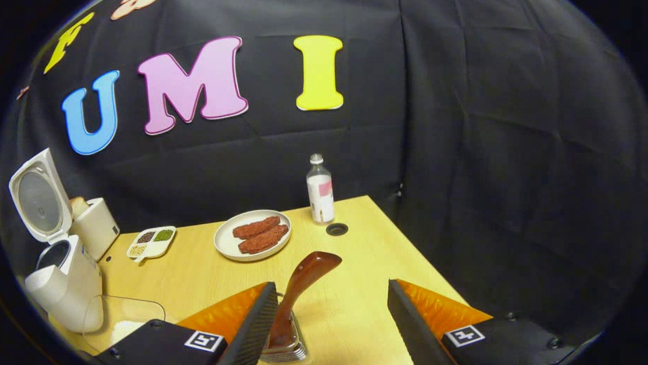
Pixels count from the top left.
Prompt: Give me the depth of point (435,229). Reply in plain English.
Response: It's about 83.8 centimetres away.

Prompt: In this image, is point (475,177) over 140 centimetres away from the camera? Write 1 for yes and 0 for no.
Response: 0

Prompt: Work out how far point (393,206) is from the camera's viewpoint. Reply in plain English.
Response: It's about 103.9 centimetres away.

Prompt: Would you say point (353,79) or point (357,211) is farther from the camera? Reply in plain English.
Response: My answer is point (353,79).

